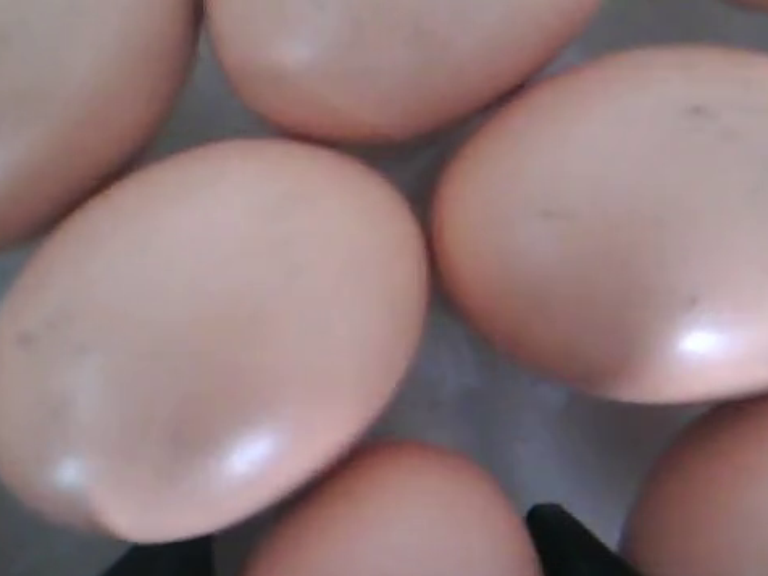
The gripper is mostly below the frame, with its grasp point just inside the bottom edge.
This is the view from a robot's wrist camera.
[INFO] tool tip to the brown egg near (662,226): 0.067 m
